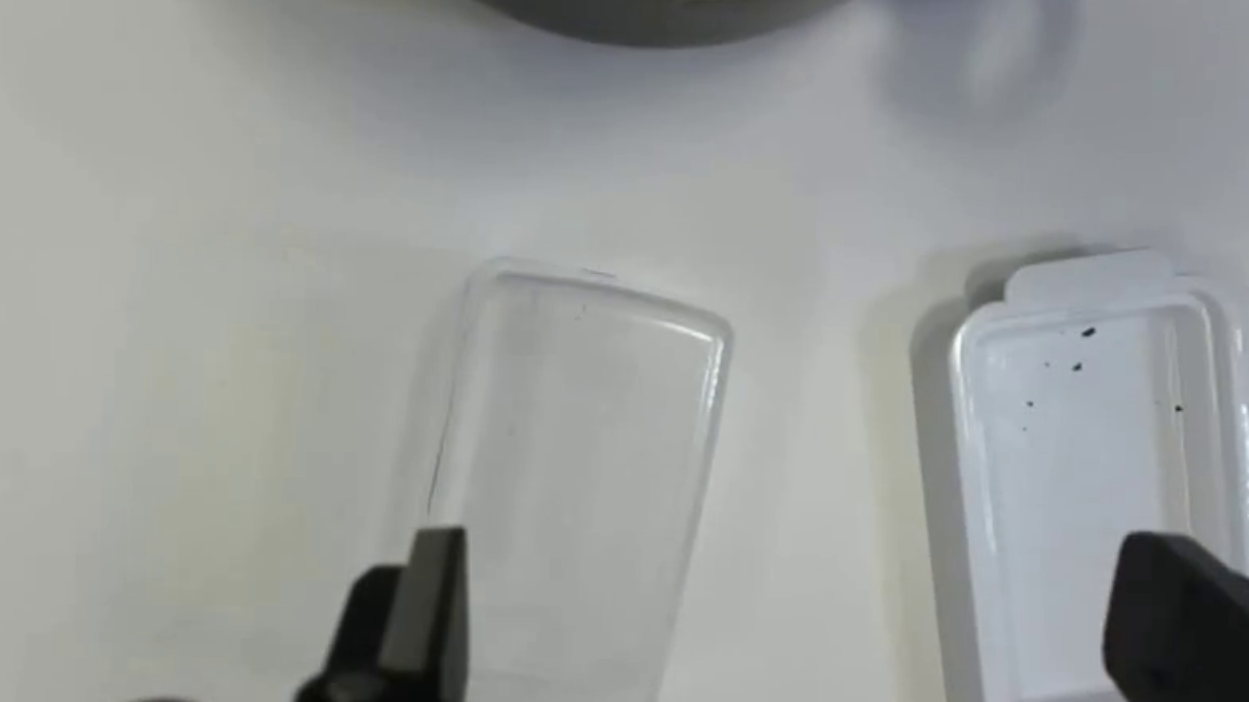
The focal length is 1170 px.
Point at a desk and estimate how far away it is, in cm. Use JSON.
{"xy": [20, 265], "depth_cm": 40.2}
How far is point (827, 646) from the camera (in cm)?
42.6
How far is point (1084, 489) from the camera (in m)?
0.423
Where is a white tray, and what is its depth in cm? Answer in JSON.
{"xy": [1080, 494], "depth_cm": 42.3}
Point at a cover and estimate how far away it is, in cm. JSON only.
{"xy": [583, 494], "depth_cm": 41.7}
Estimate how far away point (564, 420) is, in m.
0.414
